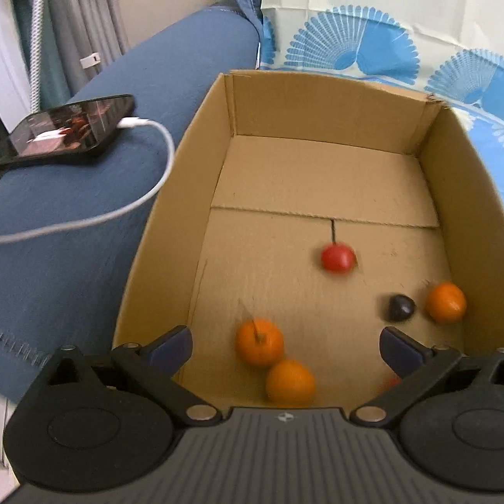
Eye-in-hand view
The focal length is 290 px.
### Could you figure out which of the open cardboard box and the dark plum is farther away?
It would be the open cardboard box.

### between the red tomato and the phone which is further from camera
The red tomato is more distant.

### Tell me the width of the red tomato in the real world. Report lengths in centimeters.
I'd say 3.7 cm.

